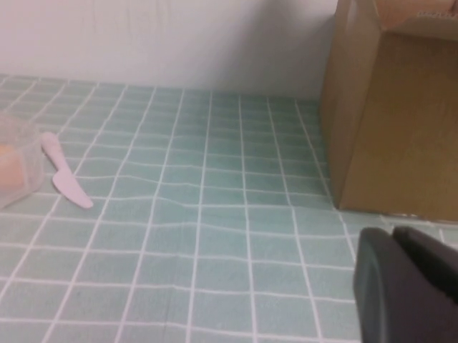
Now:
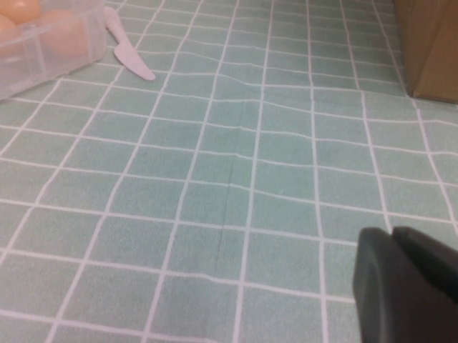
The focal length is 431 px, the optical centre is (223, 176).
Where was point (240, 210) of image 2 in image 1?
out of view
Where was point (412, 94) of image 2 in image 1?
[338, 206]
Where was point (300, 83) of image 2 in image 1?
[236, 201]
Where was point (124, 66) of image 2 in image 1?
[61, 195]
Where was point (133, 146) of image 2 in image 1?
[67, 286]
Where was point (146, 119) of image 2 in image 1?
[82, 253]
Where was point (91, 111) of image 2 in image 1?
[24, 249]
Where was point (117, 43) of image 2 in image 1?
[55, 170]
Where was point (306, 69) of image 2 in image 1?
[241, 186]
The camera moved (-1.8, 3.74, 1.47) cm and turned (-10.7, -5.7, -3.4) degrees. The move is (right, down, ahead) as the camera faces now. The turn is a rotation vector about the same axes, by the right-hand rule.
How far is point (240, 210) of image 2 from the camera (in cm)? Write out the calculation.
In image 1: out of view, so can't triangulate
Depth by eye ≈ 29.6 cm
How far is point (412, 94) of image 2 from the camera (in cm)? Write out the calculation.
In image 1: (338, 206)
Lens distortion: small
With the camera's turn undone = (338, 206) rotated by (10.7, 5.7, 3.4) degrees = (386, 133)
Shift in y = 133 − 94 = 39 px
Pixels from centre = 133 − 176 = -43 px
Depth = (focal length × move down − pixels from centre × move ahead) ÷ shift = (431 × 3.74 − (-43) × 1.47) ÷ 39 = (1611.94 − (-63.21)) ÷ 39 = 1675.15 ÷ 39 = 43.0 cm
